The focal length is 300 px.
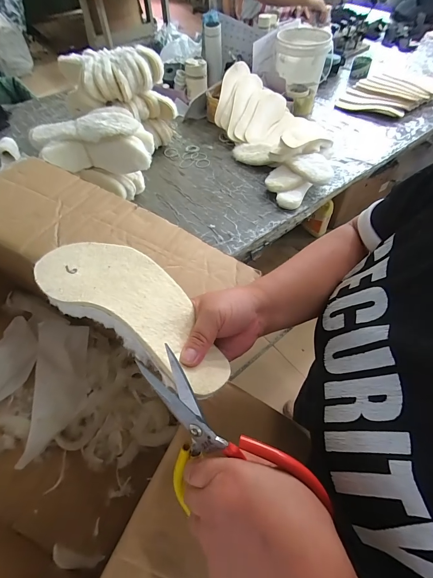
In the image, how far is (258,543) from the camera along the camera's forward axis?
180 mm

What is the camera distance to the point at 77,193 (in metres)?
0.440

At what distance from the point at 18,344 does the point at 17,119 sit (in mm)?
1033

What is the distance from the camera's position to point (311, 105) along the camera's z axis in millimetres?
1183

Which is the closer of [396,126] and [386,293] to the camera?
[386,293]

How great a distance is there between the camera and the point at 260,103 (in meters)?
1.073

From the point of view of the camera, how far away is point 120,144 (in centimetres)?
71.7

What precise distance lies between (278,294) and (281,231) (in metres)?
0.549

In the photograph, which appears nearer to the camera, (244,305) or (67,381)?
(244,305)

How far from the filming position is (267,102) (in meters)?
1.085

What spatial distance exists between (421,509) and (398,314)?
0.128m

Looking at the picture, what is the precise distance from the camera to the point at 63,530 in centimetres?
45.9

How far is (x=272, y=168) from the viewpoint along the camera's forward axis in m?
0.941

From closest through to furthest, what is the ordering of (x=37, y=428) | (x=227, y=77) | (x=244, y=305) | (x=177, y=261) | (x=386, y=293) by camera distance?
1. (x=386, y=293)
2. (x=244, y=305)
3. (x=177, y=261)
4. (x=37, y=428)
5. (x=227, y=77)

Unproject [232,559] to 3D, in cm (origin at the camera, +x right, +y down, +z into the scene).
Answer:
(1.0, 16.9, 18.5)

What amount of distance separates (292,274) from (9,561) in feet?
1.778

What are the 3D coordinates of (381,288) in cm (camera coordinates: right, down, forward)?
(14.4, -0.1, 25.8)

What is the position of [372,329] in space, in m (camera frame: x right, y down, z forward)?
(0.131, 0.034, 0.248)

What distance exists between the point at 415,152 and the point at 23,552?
1.831 meters

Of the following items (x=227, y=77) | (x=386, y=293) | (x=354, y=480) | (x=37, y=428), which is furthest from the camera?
(x=227, y=77)

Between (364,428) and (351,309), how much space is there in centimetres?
10.2

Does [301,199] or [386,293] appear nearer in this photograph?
[386,293]

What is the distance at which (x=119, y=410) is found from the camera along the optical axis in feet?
1.651
